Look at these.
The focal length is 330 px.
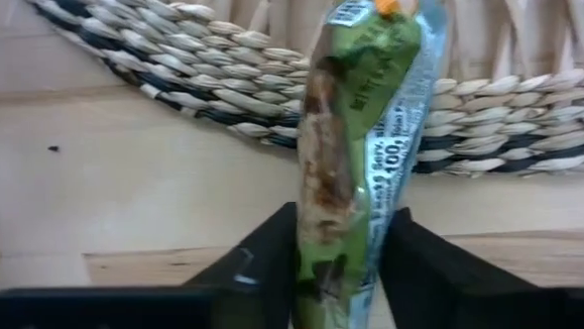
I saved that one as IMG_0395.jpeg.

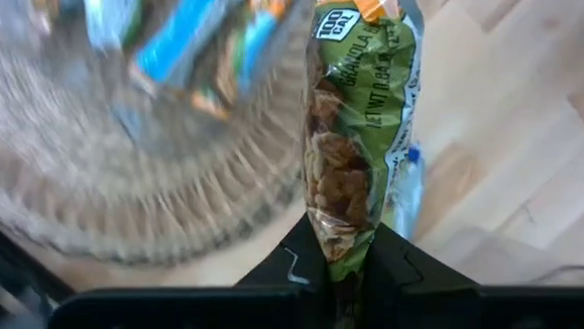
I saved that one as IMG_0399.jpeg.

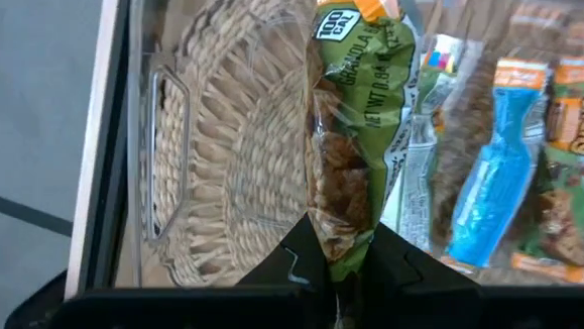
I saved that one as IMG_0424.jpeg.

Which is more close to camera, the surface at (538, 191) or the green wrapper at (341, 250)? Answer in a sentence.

The nearer one is the green wrapper at (341, 250).

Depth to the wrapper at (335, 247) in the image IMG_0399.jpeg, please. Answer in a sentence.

The depth is 7.4 cm.

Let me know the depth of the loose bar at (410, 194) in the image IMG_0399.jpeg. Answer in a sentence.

Its depth is about 26.2 cm.

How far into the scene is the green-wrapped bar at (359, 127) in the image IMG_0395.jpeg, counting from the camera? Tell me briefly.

Maybe 6.5 cm.

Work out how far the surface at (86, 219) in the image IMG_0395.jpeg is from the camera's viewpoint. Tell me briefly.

11.6 cm, roughly.

